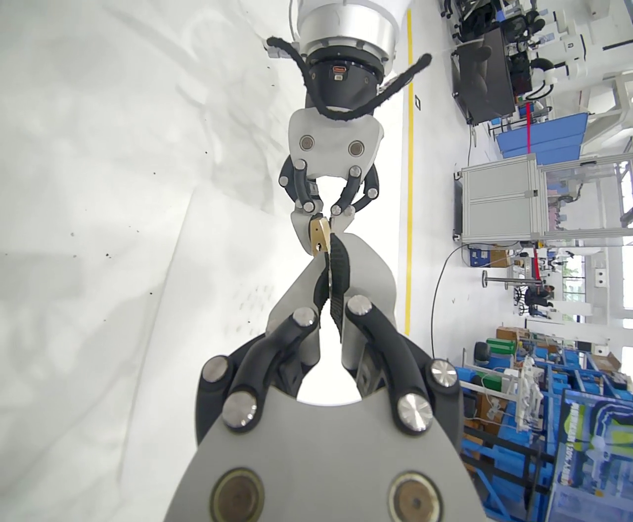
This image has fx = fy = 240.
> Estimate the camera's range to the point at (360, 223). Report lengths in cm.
That's 43.5 centimetres.
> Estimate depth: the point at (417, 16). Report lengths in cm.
Somewhere near 247.6 centimetres.
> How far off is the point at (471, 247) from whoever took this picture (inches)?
130.6 inches from the camera.
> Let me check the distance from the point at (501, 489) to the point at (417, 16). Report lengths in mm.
My estimate is 4868 millimetres.
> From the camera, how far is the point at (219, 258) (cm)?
Roughly 25.7 centimetres.
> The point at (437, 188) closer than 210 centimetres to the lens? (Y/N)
N
